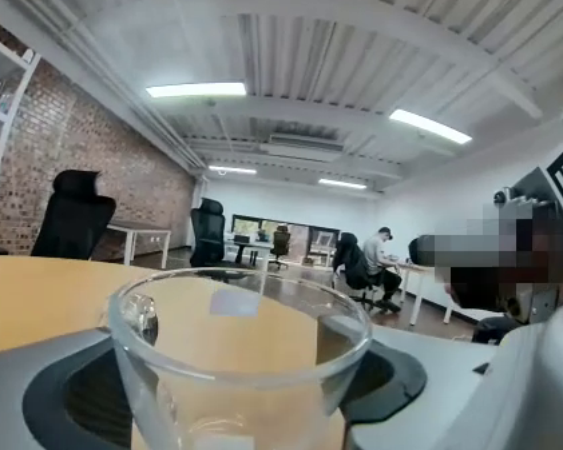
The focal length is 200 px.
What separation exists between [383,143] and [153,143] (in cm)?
440.4

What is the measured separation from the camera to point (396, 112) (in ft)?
6.301

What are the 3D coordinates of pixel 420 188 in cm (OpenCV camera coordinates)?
(288.4, -71.0, 391.5)

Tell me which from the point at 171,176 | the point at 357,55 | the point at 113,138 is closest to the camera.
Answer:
the point at 357,55

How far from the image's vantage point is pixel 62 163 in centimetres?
149.8

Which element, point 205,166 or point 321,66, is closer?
point 321,66

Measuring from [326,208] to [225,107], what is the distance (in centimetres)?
363.9

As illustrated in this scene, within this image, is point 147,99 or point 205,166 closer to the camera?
point 147,99

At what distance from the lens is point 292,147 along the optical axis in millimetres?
3711

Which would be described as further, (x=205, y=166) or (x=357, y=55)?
(x=205, y=166)

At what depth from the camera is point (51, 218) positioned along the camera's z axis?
718 millimetres

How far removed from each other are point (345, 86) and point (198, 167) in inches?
161.64

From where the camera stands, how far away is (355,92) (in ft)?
7.887

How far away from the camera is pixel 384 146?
12.215 ft

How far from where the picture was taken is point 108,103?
1.871 m

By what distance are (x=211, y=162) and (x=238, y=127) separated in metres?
1.777

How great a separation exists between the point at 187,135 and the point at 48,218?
3829mm

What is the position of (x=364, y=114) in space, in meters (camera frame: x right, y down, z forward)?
(1.287, -1.619, 2.791)

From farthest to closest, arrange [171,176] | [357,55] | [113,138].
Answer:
[171,176] → [113,138] → [357,55]

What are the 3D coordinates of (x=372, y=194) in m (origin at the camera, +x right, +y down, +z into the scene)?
(2.389, -0.783, 5.242)

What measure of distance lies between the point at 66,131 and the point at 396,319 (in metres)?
4.953

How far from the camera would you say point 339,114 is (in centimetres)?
279.1

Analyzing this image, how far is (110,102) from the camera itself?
188.7cm
